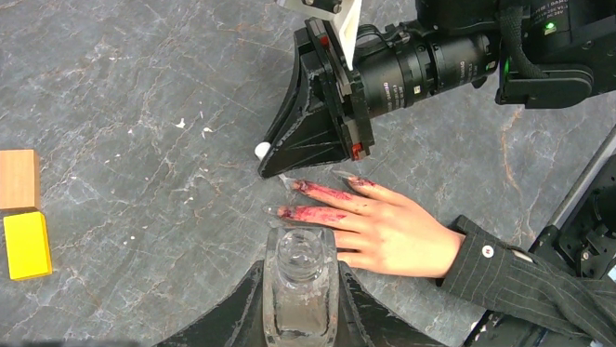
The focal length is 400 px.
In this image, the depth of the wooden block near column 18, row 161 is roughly 0.32 m.
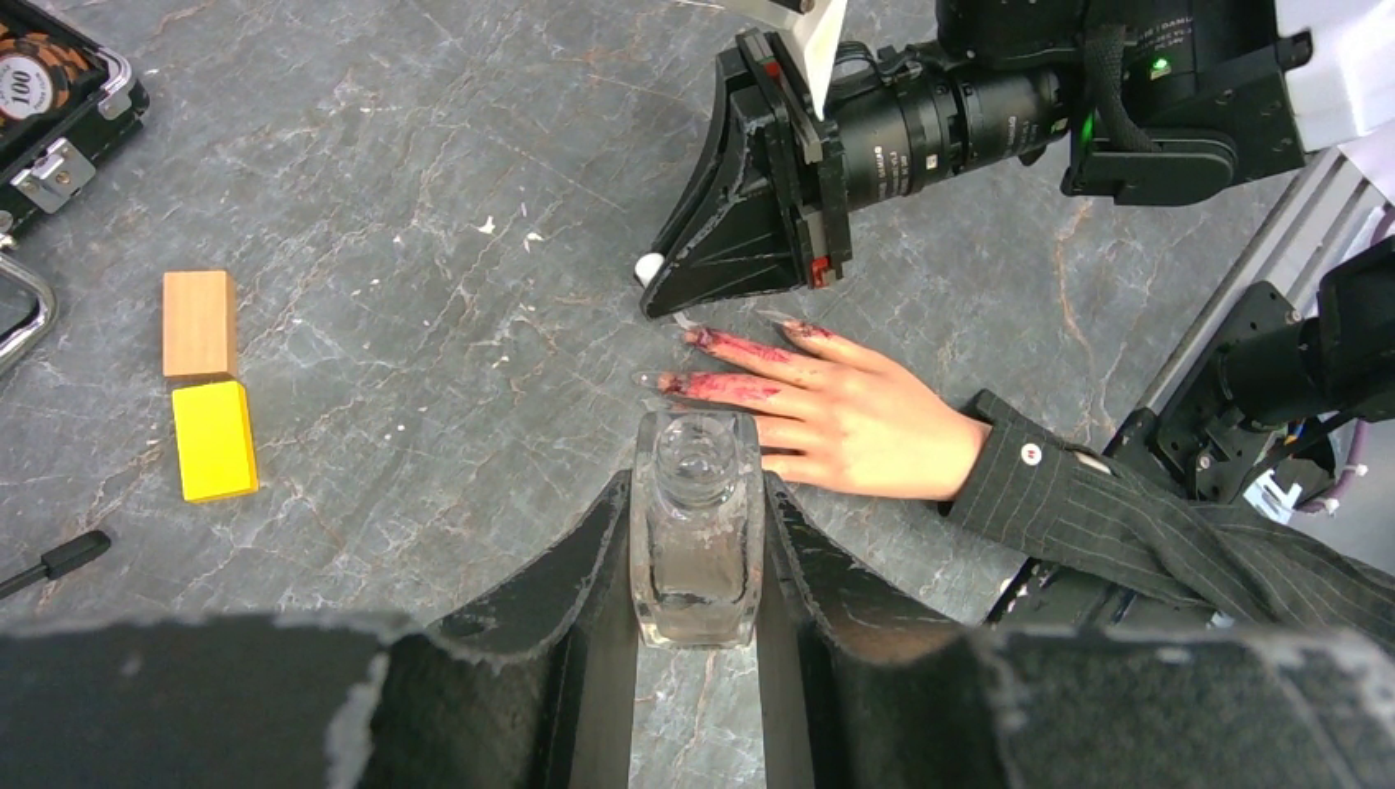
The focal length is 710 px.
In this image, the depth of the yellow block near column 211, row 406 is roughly 0.31 m.
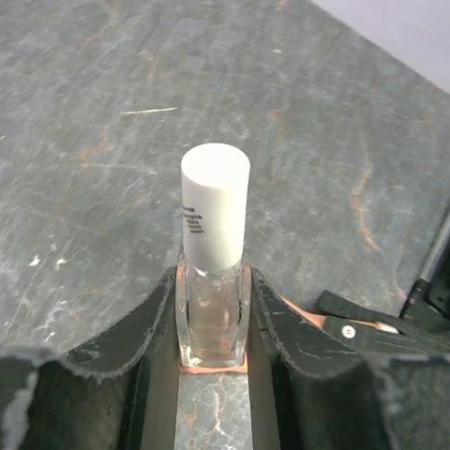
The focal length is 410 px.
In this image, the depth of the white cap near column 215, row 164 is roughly 0.09 m.
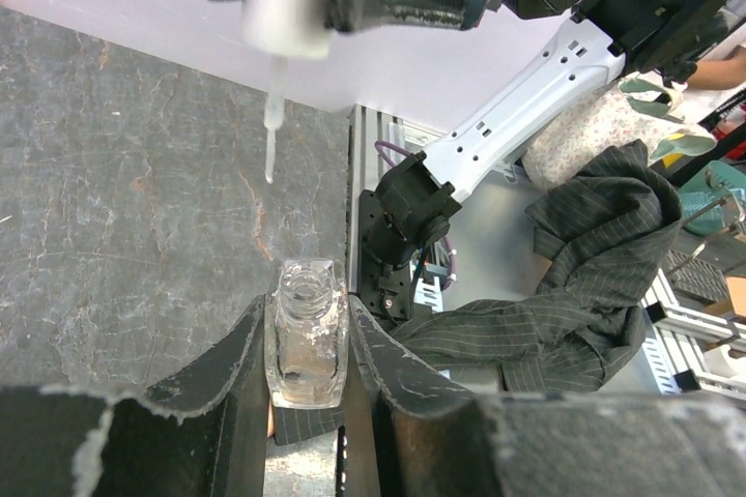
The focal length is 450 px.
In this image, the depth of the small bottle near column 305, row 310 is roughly 0.11 m.
